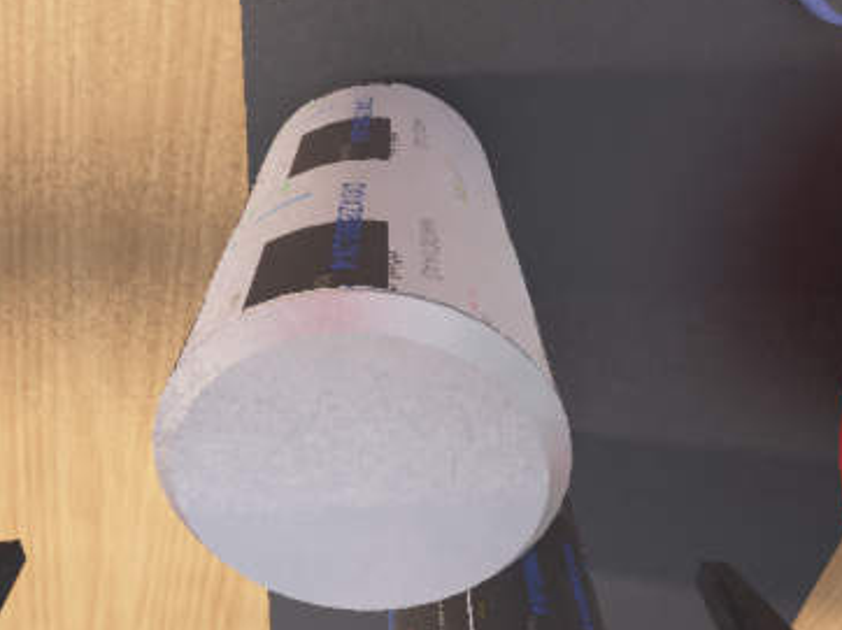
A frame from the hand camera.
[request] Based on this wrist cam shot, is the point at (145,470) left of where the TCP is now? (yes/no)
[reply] yes
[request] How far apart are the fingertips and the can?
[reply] roughly 3.6 centimeters
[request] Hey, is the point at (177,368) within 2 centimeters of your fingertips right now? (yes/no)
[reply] no
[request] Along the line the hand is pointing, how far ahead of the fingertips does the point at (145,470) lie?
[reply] roughly 13.1 centimeters
